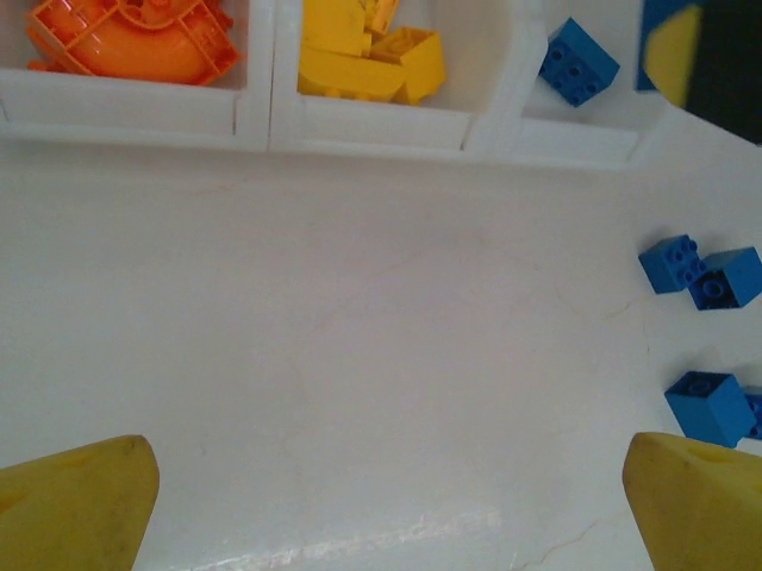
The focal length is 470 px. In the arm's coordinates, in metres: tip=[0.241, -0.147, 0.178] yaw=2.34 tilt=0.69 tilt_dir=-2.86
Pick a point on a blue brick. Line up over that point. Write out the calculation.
Blue brick: pixel (731, 282)
Where the gripper would land: (278, 396)
Gap right in the picture: about 0.304 m
Gap up in the picture: about 0.065 m
Picture right, in the arm's axes = (cos(yaw), sin(yaw)) = (cos(2.34), sin(2.34)) = (-0.696, 0.718)
Picture up, in the arm's axes = (-sin(yaw), cos(yaw)) = (-0.718, -0.696)
Move = gap right * picture right + gap up * picture up = 0.304 * (-0.696, 0.718) + 0.065 * (-0.718, -0.696) = (-0.258, 0.173) m
New position = tip + move = (0.241, -0.147) + (-0.258, 0.173) = (-0.017, 0.026) m
Length of the move = sqrt((-0.258)^2 + 0.173^2) = 0.311 m
Already lined up (within 0.02 m)? 0.311 >= 0.02, so no
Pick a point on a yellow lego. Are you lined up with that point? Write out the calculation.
Yellow lego: pixel (411, 48)
Where the gripper would land: (278, 396)
Gap right in the picture: about 0.066 m
Gap up in the picture: about 0.192 m
Picture right, in the arm's axes = (cos(yaw), sin(yaw)) = (cos(2.34), sin(2.34)) = (-0.696, 0.718)
Picture up, in the arm's axes = (-sin(yaw), cos(yaw)) = (-0.718, -0.696)
Move = gap right * picture right + gap up * picture up = 0.066 * (-0.696, 0.718) + 0.192 * (-0.718, -0.696) = (-0.184, -0.086) m
New position = tip + move = (0.241, -0.147) + (-0.184, -0.086) = (0.057, -0.233) m
Length of the move = sqrt((-0.184)^2 + (-0.086)^2) = 0.203 m
Lined up (within 0.02 m)? 0.203 >= 0.02, so no
